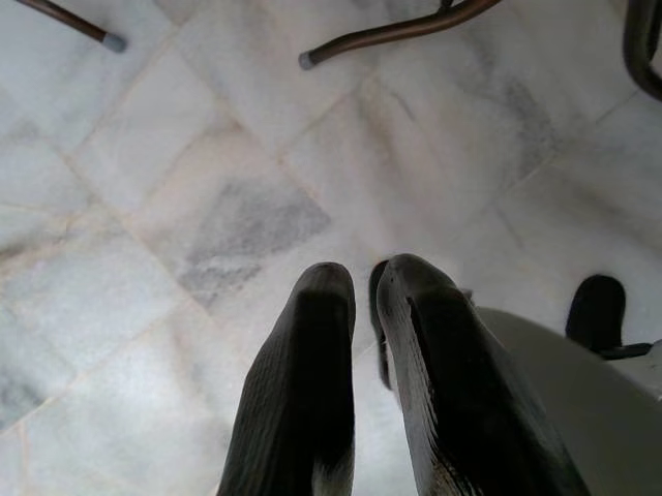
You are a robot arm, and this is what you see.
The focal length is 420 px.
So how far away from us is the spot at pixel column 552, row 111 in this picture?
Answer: ~0.646m.
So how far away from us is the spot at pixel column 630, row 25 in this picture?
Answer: ~0.398m.
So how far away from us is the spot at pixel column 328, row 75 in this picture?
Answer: ~0.668m.
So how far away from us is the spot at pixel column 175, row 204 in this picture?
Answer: ~0.679m.
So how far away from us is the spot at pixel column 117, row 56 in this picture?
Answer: ~0.695m.
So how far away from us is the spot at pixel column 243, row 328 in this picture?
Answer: ~0.664m.
